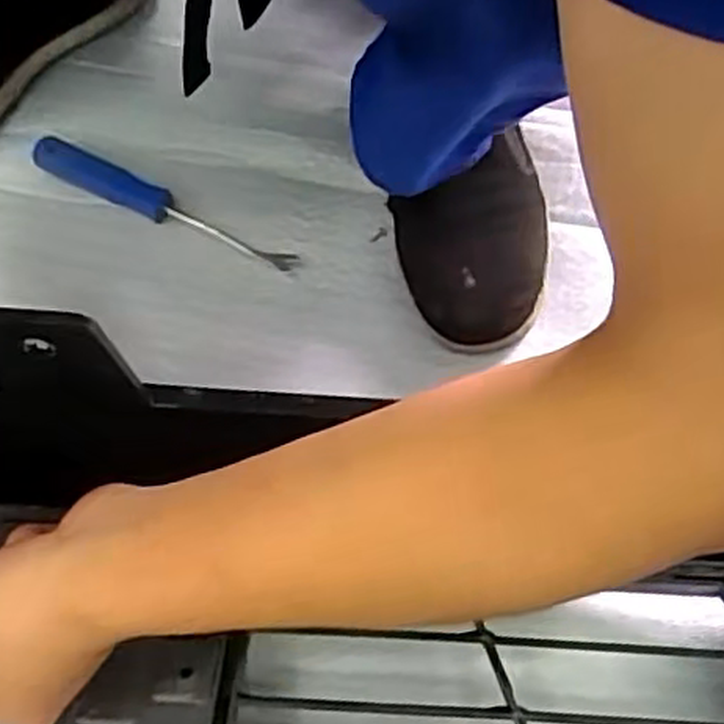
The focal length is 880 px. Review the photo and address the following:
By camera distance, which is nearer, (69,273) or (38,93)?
(69,273)

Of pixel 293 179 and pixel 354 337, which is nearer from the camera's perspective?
pixel 354 337

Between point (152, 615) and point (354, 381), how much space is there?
240 mm

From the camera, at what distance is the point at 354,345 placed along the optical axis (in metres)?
0.539

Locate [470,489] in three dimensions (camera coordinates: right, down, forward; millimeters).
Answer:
(30, 35, 243)

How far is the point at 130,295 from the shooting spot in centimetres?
57.7

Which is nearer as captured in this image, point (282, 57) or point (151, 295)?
point (151, 295)

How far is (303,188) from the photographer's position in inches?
23.57

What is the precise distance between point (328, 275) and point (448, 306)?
0.089 metres

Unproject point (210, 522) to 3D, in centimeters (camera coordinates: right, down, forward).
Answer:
(-5.2, 5.6, 31.5)

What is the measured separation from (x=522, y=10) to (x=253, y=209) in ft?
1.214

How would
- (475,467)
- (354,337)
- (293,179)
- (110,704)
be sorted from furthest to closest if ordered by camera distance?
(293,179)
(354,337)
(110,704)
(475,467)

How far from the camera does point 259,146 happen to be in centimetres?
61.5

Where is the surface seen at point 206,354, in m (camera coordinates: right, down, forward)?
(-0.097, -0.005, 0.557)

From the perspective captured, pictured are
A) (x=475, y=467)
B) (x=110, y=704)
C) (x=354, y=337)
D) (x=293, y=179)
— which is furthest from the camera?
(x=293, y=179)

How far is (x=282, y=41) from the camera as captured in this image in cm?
65.0

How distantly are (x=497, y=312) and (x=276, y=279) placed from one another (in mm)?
149

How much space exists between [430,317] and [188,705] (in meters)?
0.247

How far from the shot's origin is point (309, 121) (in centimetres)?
62.4

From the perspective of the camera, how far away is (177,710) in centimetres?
40.9

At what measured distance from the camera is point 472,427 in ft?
0.820

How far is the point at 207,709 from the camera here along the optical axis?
1.340ft

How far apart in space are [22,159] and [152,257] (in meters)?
0.124
